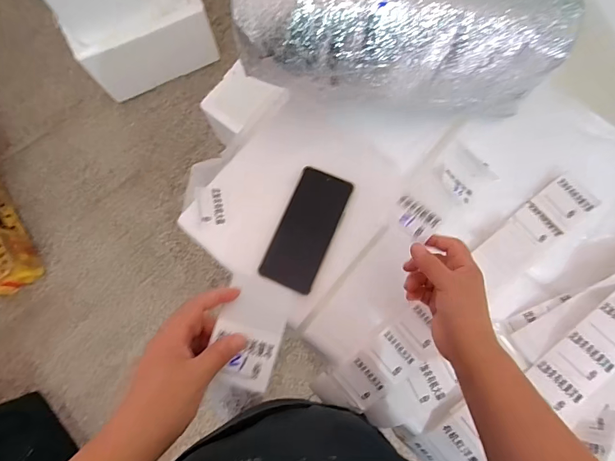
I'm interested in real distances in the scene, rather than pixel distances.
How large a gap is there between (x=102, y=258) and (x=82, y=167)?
0.332 m

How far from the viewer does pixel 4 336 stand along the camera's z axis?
1.212 meters

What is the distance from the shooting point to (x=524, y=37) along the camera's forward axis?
0.414 m

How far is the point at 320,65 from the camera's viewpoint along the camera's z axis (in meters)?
0.444

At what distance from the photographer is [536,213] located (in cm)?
51.4

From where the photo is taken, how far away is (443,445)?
460 mm

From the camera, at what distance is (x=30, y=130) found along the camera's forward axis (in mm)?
1318

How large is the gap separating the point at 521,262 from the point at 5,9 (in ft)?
6.061

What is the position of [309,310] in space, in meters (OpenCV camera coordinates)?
(0.003, 0.105, 0.497)

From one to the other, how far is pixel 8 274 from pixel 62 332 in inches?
9.10

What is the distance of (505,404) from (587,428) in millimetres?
242

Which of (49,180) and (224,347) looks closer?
(224,347)

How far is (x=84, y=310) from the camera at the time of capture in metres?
1.201

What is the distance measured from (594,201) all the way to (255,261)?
17.84 inches

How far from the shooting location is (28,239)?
127.3 cm

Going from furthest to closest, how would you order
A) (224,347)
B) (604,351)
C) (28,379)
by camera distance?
(28,379) > (604,351) > (224,347)

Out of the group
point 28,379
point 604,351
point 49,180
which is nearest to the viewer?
point 604,351

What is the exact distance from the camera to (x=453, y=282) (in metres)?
0.372

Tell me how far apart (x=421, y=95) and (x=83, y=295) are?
3.890 feet

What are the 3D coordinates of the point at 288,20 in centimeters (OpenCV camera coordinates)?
(-2.0, -22.3, 40.5)

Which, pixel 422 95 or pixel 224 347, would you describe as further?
pixel 422 95

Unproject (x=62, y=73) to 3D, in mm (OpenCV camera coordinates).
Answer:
(-881, -566, 1373)

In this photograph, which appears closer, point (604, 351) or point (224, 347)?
point (224, 347)
